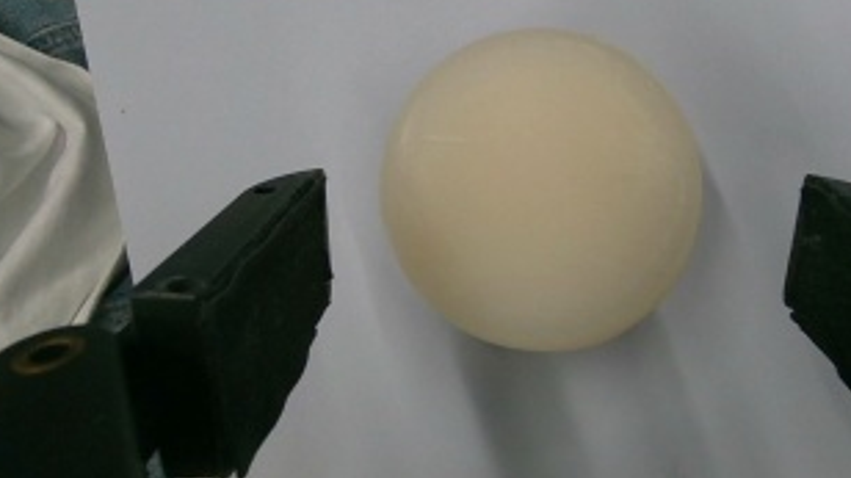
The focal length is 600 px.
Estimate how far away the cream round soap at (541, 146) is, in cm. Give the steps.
Real size ≈ 6.4 cm
Endpoints: (541, 31), (541, 349)
Apparent size = 349 − 31 = 318 px
Distance from the camera = focal length × real size ÷ apparent size = 600 × 6.4 ÷ 318 = 12.1 cm
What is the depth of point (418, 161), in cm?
12.2
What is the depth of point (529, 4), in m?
0.163
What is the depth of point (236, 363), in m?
0.066
